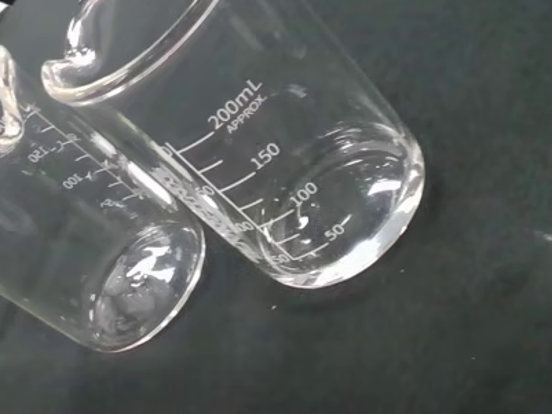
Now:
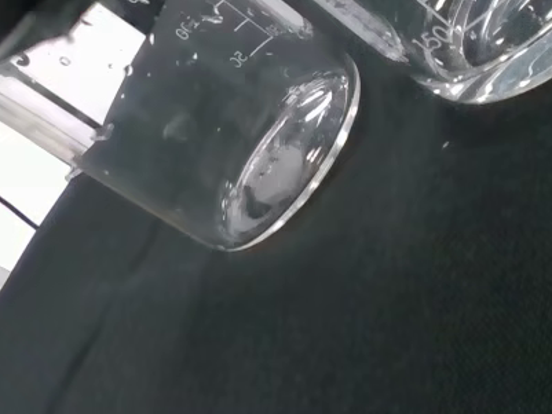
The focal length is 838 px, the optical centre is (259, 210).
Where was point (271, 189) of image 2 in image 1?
[135, 307]
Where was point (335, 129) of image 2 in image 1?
[187, 273]
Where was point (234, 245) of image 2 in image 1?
[107, 348]
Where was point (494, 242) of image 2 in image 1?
[309, 381]
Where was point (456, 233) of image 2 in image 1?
[284, 371]
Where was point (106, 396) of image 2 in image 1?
out of view
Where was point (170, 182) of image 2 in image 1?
[61, 301]
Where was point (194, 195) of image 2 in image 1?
[77, 310]
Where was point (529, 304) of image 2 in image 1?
out of view
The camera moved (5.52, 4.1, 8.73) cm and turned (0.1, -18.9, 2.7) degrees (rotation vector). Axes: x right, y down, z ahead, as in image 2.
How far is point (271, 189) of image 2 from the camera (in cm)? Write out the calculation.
In image 1: (135, 307)
Lens distortion: small
With the camera's turn undone = (135, 307) rotated by (-0.1, 18.9, -2.7) degrees = (419, 308)
Disparity in x = 419 - 271 = 148 px
Pixels from centre = 419 - 259 = 160 px
Depth = (focal length · move right - pixels from centre · move ahead) / disparity = (838 · 5.52 - 160 · 8.73) / 148 = (4625.76 - 1396.8) / 148 = 3228.96 / 148 = 21.8 cm
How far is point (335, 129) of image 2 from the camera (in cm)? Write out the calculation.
In image 1: (187, 273)
Lens distortion: small
With the camera's turn undone = (187, 273) rotated by (-0.1, 18.9, -2.7) degrees = (471, 273)
Disparity in y = 273 - 129 = 144 px
Pixels from centre = 273 - 210 = 63 px
Depth = (focal length · move down - pixels from centre · move ahead) / disparity = (838 · 4.1 - 63 · 8.73) / 144 = (3435.8 - 549.99) / 144 = 2885.81 / 144 = 20.0 cm
